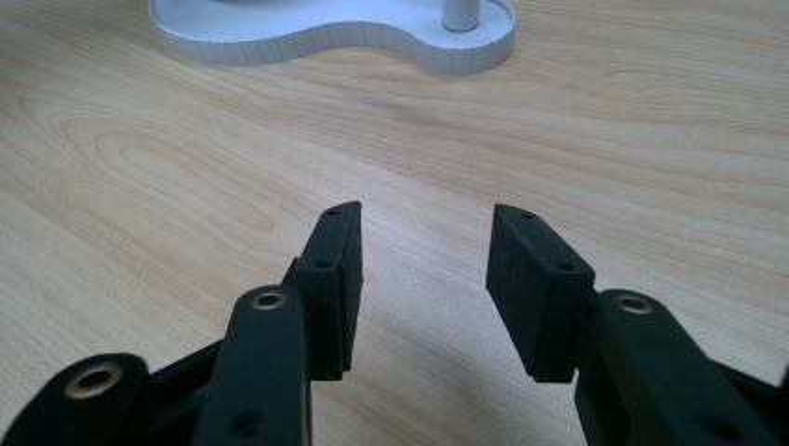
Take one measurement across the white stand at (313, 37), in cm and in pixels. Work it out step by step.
Real span ≈ 20.0 cm
Endpoints: (168, 37), (512, 37)
Span in the image = 512 - 168 = 344 px
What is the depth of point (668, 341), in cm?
6.2
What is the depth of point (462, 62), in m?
0.207
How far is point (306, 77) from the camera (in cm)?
22.4
